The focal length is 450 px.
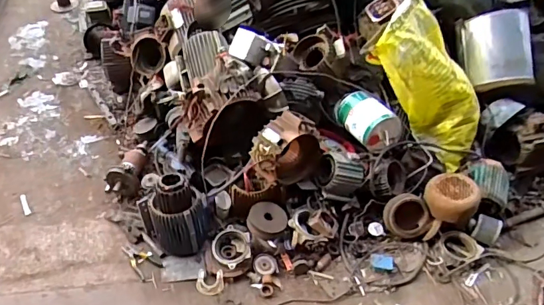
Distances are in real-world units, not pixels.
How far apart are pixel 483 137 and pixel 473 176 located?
0.279 metres

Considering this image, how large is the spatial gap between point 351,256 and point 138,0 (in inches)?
73.48

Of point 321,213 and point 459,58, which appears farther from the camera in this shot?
point 459,58

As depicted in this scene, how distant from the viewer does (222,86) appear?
1.798 meters

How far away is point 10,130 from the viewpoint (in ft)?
7.516

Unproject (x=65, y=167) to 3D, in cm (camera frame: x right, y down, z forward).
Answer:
(-103.1, 7.3, 212.6)

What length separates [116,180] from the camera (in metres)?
1.950

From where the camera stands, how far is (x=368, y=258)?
5.910 feet

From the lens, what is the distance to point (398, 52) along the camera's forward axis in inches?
76.23

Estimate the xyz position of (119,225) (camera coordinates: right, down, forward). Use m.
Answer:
(-0.660, 0.316, 1.850)

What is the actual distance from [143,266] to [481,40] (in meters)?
1.947

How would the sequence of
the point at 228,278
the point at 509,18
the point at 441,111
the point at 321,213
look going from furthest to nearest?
the point at 509,18, the point at 441,111, the point at 321,213, the point at 228,278

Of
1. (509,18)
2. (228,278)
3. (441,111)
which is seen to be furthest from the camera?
(509,18)

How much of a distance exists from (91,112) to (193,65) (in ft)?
2.829

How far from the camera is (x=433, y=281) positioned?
1.775 metres

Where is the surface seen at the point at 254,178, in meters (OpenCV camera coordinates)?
(-0.082, 0.110, 1.896)

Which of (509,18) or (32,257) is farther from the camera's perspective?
(509,18)

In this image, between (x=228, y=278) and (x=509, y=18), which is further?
(x=509, y=18)

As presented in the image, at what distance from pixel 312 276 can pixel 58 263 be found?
1.009 metres

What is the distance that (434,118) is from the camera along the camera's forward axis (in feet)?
6.928

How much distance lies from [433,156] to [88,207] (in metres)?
1.538

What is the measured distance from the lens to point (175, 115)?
215.0cm

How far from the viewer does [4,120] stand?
7.705ft
